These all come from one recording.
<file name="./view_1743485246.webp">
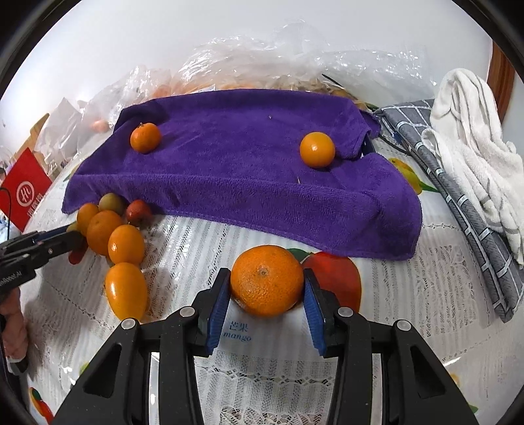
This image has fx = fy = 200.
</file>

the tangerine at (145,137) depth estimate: 19.8 cm
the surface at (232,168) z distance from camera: 18.7 cm
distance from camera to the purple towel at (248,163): 19.0 cm
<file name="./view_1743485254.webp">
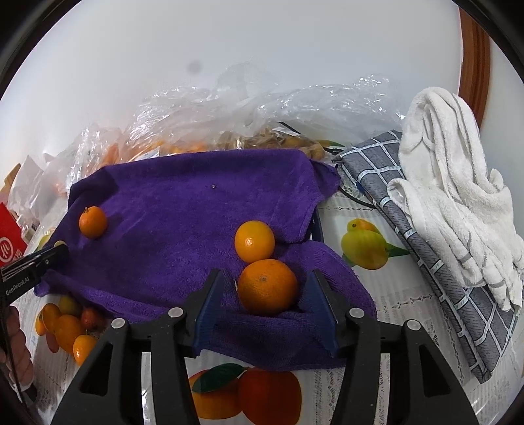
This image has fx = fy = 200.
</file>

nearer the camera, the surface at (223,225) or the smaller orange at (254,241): the smaller orange at (254,241)
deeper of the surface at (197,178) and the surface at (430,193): the surface at (197,178)
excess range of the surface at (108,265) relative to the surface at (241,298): 3.5 cm
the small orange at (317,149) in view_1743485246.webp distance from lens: 16.3 cm
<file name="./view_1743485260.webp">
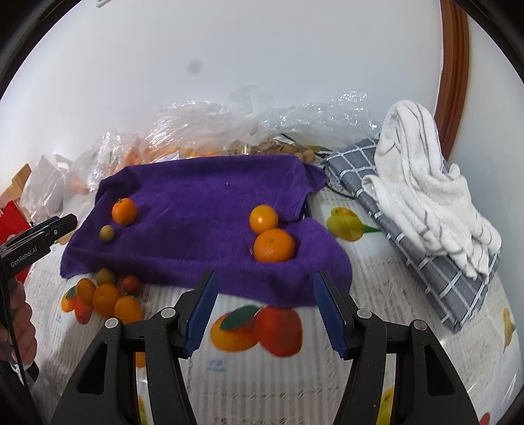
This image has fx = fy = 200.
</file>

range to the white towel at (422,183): 18.6 cm
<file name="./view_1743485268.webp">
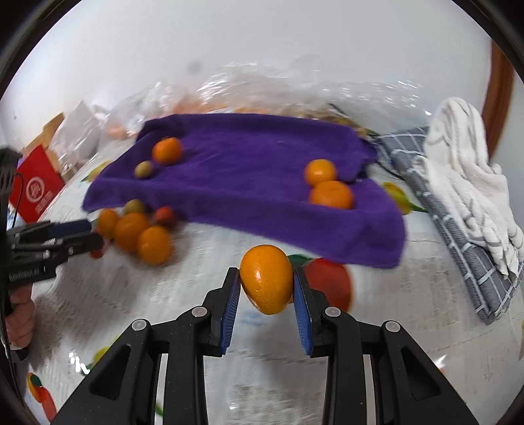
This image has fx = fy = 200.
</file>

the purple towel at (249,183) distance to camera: 22.7 cm
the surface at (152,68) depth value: 34.2 cm
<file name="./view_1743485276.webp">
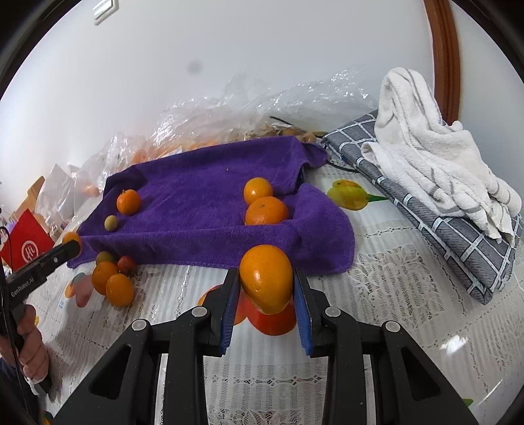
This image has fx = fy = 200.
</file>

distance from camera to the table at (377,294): 13.4 cm
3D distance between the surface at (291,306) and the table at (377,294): 6.9 cm
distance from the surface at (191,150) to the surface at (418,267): 36.9 cm
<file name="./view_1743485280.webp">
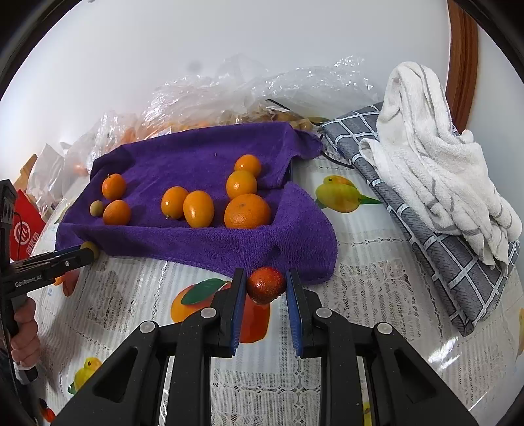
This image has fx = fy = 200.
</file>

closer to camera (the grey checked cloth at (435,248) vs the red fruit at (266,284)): the red fruit
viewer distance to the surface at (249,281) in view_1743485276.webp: 10.7 cm
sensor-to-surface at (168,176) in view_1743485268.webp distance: 24.0 cm
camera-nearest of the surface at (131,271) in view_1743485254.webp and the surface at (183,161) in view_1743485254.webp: the surface at (131,271) in view_1743485254.webp
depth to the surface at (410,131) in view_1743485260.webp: 20.0 cm
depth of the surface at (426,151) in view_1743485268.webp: 23.2 cm
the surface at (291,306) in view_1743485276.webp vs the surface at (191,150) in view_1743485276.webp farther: the surface at (191,150) in view_1743485276.webp
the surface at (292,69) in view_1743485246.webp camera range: 24.8 cm
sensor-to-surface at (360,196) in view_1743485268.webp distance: 18.1 cm
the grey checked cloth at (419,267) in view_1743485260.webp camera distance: 17.1 cm
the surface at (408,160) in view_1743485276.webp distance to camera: 17.8 cm
